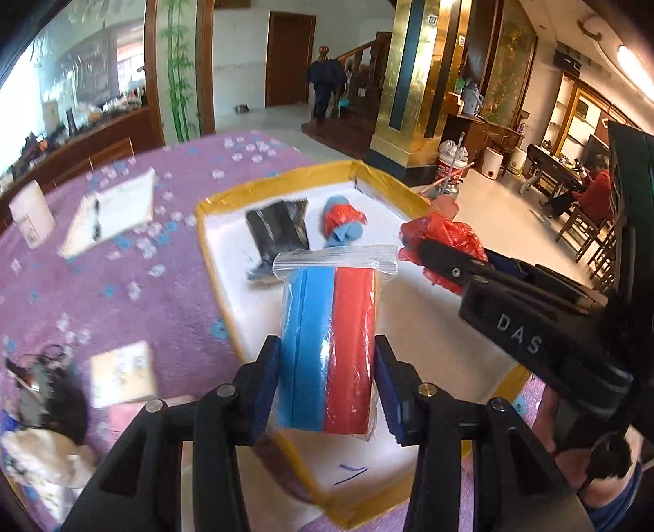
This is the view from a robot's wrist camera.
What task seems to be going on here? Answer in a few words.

Picking up a bagged item

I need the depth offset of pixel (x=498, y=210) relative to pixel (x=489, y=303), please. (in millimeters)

It's 2003 mm farther away.

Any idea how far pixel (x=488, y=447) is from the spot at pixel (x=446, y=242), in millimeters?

About 123 mm.

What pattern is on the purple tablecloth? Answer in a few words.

Small white and blue flowers

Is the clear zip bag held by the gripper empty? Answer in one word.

No

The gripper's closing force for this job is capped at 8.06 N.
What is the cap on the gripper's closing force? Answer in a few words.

8.06 N

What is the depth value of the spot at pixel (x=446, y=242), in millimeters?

145 mm, roughly.

